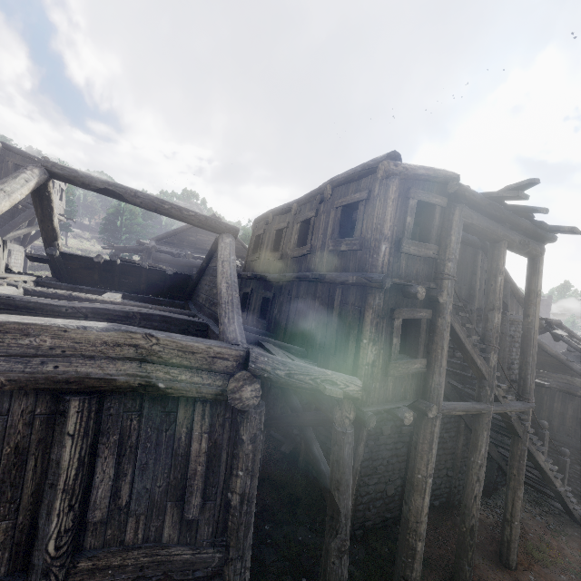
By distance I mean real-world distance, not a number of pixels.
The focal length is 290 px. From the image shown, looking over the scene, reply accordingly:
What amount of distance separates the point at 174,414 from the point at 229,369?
3.22 feet

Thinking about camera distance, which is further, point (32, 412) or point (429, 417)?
point (429, 417)

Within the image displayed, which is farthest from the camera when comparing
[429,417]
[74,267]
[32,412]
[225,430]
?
[74,267]

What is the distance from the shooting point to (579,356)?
15.5 m

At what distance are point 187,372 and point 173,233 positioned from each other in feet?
63.1

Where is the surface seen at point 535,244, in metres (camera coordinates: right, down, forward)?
(7.63, -1.43, 9.06)

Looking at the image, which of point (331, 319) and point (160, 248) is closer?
point (331, 319)

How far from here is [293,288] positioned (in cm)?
952

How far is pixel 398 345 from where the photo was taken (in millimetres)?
6684

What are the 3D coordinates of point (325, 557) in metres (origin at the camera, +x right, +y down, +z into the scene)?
(0.66, 5.03, 5.46)

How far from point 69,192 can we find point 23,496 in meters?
42.5

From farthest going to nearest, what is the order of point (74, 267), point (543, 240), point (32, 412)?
point (74, 267)
point (543, 240)
point (32, 412)

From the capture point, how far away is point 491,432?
11.3 m

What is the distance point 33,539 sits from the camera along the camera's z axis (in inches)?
140

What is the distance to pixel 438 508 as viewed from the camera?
35.6 feet

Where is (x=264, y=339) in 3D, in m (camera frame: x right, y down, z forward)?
(-0.63, 1.19, 7.12)

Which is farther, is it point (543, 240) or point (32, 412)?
point (543, 240)

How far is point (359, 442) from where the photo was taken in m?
6.14

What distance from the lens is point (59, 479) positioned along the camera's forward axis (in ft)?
11.7

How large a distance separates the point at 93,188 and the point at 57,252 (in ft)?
9.99

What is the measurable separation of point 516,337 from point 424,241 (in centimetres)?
916

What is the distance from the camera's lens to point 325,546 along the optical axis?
549 cm

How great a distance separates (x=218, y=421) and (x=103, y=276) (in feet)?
29.4
